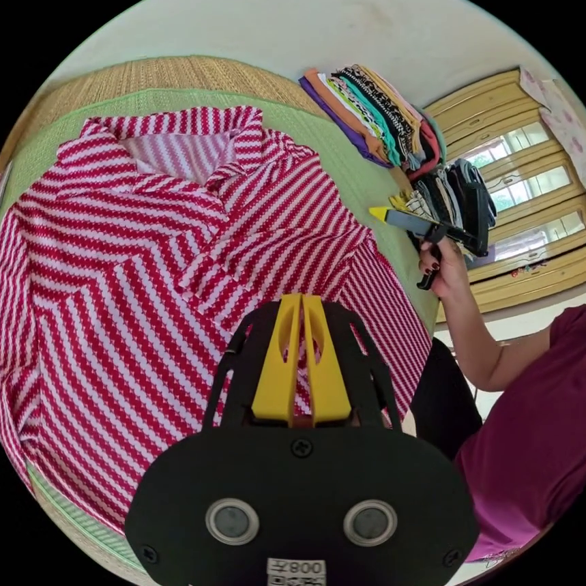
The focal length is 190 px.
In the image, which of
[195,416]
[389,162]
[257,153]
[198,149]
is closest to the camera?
[195,416]

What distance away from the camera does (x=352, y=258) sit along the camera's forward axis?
16.20 inches

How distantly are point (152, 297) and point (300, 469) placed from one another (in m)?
0.226

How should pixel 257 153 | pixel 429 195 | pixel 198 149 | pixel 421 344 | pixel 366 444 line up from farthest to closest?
pixel 429 195 → pixel 421 344 → pixel 257 153 → pixel 198 149 → pixel 366 444

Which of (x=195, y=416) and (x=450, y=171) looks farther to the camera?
(x=450, y=171)

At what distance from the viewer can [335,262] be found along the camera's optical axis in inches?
14.76

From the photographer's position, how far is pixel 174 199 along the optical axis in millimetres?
222

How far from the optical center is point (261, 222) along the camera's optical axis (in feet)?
0.997

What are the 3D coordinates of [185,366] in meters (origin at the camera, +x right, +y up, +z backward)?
(-0.124, -0.083, -0.192)

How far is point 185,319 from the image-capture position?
206 millimetres

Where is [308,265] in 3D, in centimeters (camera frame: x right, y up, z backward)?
(2.6, 4.9, -33.5)

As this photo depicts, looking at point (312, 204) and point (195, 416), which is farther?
point (312, 204)

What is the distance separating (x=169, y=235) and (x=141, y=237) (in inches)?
1.46

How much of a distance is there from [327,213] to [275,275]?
21.6 centimetres

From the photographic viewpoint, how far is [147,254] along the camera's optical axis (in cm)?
19.3

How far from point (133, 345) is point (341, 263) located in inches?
14.50

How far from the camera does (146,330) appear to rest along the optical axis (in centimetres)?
17.6

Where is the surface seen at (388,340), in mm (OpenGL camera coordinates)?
(232, -114, -422)

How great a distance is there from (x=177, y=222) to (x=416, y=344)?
0.656 meters

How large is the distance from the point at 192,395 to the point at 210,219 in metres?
0.229

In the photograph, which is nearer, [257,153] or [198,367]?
[198,367]

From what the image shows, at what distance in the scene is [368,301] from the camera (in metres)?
0.408

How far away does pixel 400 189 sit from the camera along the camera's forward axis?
99.0cm
